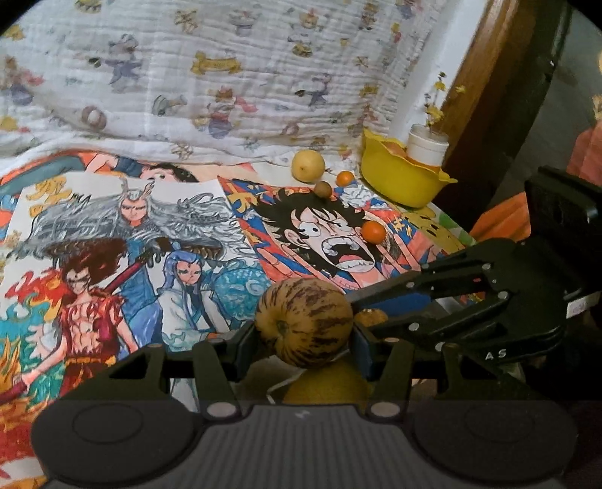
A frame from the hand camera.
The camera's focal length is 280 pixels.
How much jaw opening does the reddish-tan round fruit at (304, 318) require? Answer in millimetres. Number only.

50

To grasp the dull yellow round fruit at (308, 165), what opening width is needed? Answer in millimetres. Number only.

56

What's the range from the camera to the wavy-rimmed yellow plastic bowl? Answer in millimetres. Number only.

492

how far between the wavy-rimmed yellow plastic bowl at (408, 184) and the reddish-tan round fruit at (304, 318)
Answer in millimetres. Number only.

448

